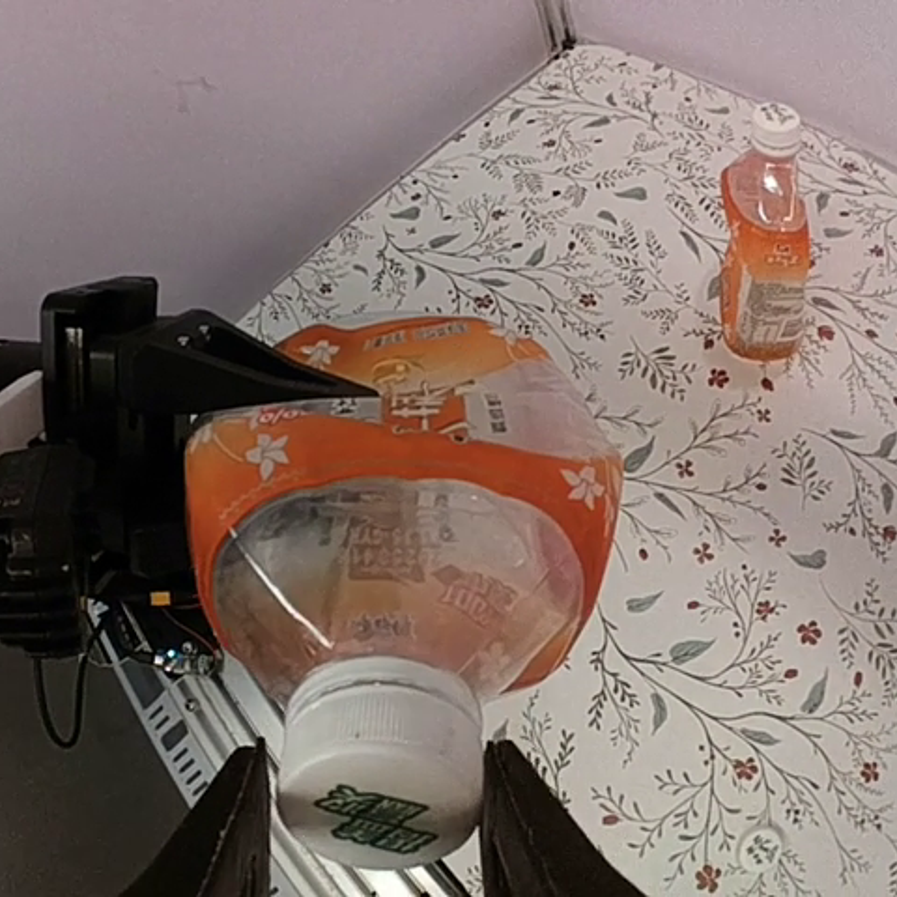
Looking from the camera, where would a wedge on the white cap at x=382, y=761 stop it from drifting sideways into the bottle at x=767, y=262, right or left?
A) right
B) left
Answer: A
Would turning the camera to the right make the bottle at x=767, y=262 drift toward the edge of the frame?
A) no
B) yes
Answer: A
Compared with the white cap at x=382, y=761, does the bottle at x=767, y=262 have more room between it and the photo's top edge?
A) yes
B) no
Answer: B
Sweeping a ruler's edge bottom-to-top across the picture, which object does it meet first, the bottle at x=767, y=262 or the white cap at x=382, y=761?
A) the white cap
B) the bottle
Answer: A
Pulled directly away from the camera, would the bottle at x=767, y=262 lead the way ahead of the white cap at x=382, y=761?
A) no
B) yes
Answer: B
